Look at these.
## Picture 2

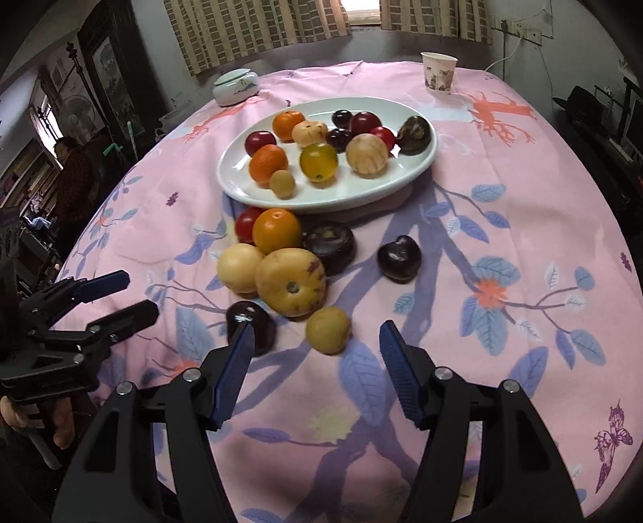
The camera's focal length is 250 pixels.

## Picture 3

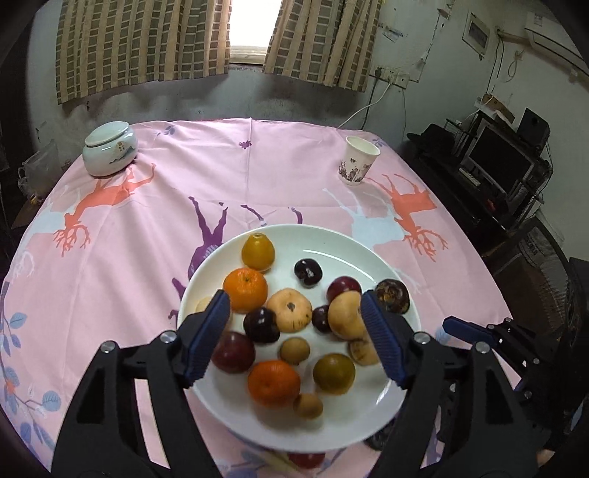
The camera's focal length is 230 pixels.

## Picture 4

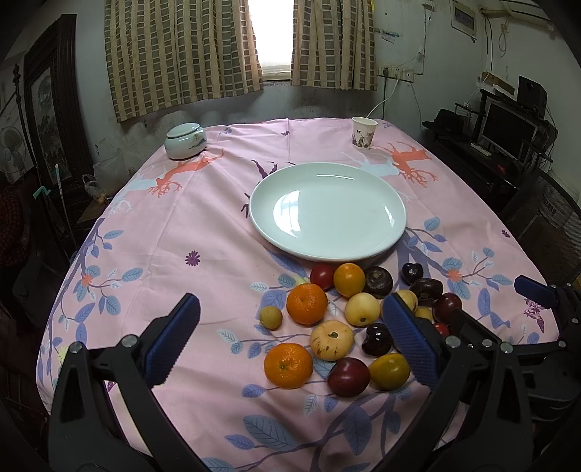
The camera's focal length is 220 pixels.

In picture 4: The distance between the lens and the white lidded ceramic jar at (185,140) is 55.7 centimeters.
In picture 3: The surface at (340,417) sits 16.1 centimeters from the camera.
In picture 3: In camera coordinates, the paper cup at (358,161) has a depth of 39.6 centimeters.
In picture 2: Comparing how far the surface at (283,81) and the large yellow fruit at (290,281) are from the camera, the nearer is the large yellow fruit at (290,281).
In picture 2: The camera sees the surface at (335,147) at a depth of 26.3 centimeters.
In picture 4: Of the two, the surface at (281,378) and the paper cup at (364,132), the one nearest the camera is the surface at (281,378).
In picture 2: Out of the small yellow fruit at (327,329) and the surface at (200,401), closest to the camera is the surface at (200,401).
